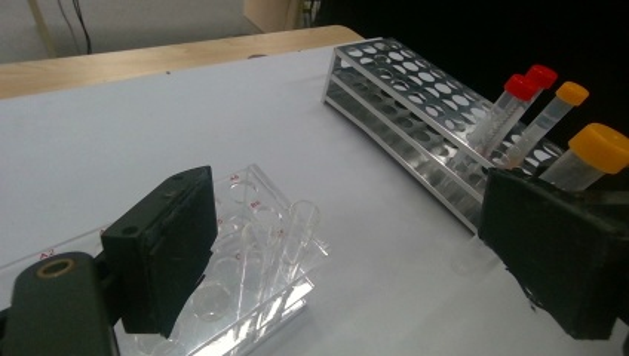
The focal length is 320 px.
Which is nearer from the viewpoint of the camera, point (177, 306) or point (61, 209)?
point (177, 306)

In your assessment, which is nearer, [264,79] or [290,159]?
[290,159]

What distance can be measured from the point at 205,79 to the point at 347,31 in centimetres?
36.5

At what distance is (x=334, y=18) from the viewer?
1427 mm

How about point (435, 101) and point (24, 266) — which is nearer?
point (24, 266)

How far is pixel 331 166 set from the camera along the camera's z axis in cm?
33.1

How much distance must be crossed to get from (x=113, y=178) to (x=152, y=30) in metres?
1.931

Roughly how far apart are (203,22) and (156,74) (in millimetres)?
1919

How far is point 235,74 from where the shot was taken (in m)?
0.408

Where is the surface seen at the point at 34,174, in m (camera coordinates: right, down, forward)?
(-0.221, -0.003, 0.253)

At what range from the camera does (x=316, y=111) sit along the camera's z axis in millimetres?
391

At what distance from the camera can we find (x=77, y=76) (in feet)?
1.234

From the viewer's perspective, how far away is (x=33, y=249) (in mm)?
214

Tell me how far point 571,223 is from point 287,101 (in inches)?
13.84

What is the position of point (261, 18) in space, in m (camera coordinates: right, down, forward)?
(-0.335, -1.017, 2.041)

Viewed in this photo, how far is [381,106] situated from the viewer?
0.348 m

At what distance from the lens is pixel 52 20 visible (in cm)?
135.9
